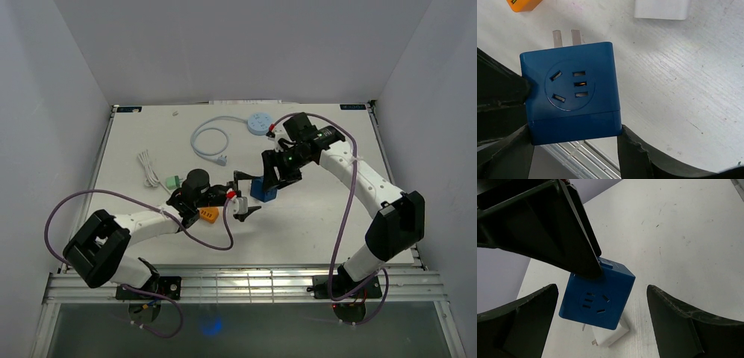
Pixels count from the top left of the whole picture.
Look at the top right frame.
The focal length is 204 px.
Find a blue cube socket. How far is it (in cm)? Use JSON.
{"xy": [569, 91], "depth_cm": 12.3}
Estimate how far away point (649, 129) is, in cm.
31.3
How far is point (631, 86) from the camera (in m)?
0.295
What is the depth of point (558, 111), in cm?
12.4
